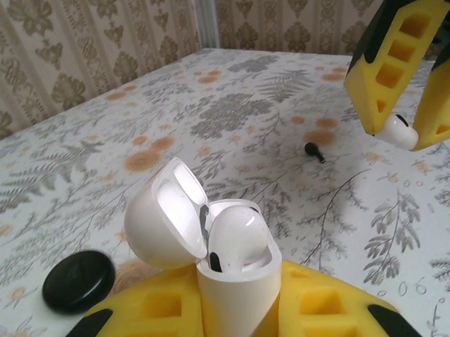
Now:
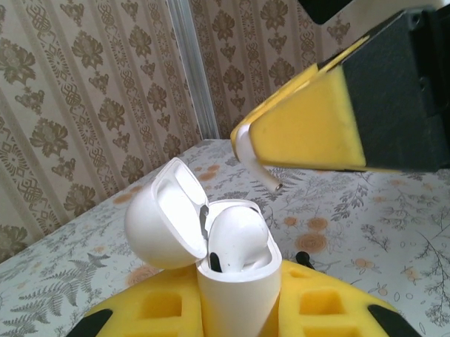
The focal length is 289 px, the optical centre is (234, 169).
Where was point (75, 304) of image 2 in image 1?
[70, 181]
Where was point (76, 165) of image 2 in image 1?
[63, 52]
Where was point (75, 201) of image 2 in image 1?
[64, 93]
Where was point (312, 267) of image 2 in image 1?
[322, 156]
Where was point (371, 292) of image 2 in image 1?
[381, 179]
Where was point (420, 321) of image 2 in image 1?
[429, 202]
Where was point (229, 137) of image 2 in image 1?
[231, 47]
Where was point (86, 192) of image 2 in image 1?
[76, 85]
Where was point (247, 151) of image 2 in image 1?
moved
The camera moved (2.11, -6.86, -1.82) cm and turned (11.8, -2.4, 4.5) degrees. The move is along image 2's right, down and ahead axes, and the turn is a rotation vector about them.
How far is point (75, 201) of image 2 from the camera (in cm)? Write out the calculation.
Match in image 1: (64, 93)
Lens distortion: small
Corrected for the turn = (64, 93) rotated by (-11.8, 2.4, -4.5) degrees = (81, 167)
Disparity in y = 167 − 201 = -34 px
Pixels from centre = 167 − 169 = -2 px
Depth = (focal length × move down − pixels from centre × move ahead) ÷ disparity = (289 × (-6.86) − (-2) × (-1.82)) ÷ (-34) = (-1982.54 − 3.64) ÷ (-34) = -1986.18 ÷ (-34) = 58.4 cm
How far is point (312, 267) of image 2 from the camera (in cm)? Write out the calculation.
Match in image 1: (322, 156)
Lens distortion: small
Corrected for the turn = (322, 156) rotated by (-11.8, 2.4, -4.5) degrees = (337, 209)
Disparity in y = 209 − 267 = -58 px
Pixels from centre = 209 − 169 = 40 px
Depth = (focal length × move down − pixels from centre × move ahead) ÷ disparity = (289 × (-6.86) − 40 × (-1.82)) ÷ (-58) = (-1982.54 − (-72.8)) ÷ (-58) = -1909.74 ÷ (-58) = 32.9 cm
